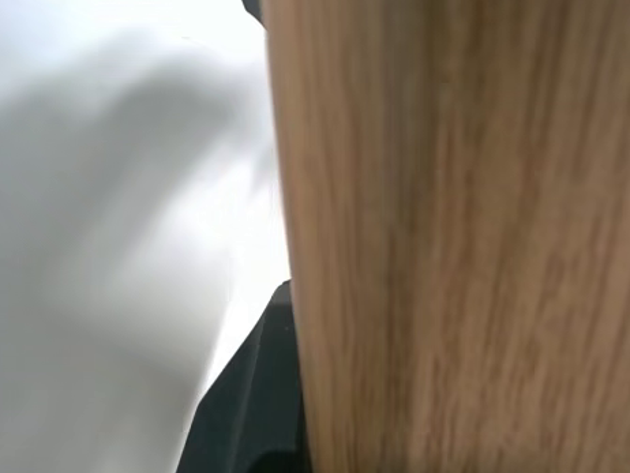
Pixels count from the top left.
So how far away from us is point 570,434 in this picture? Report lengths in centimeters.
5.0 centimetres

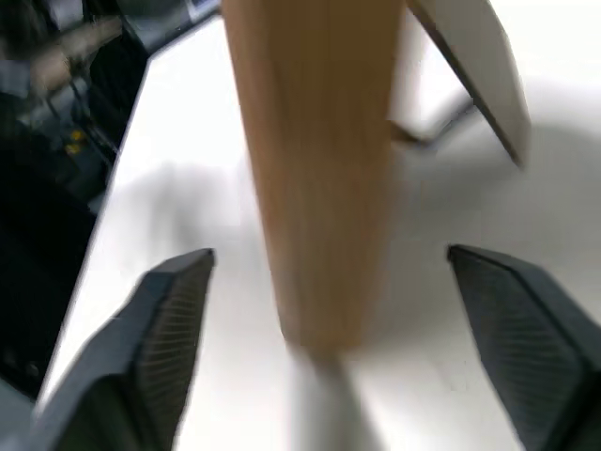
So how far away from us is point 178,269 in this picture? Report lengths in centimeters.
7.8 centimetres

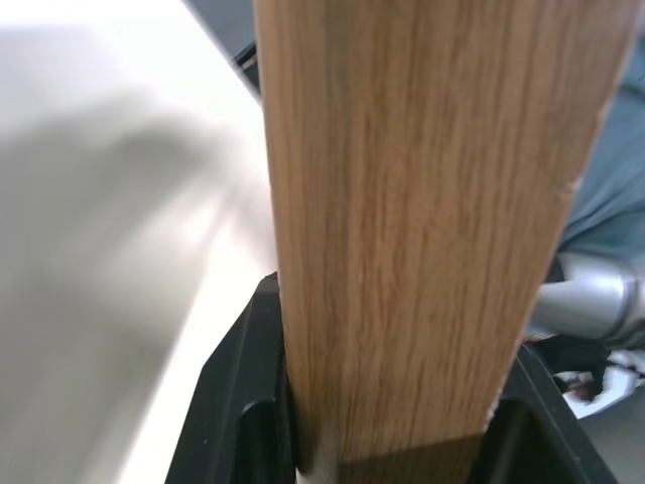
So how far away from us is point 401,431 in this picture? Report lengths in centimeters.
6.1 centimetres

